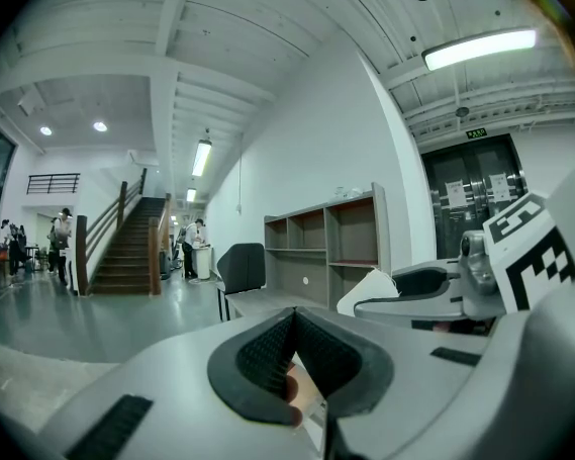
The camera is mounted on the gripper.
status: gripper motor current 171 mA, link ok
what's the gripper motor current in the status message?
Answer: 171 mA
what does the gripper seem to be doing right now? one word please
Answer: grasping
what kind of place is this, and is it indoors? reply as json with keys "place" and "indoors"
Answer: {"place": "large open room with a staircase", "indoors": true}
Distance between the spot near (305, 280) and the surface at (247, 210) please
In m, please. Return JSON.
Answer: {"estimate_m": 1.21}
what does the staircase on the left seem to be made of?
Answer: brown wood, by the look of it
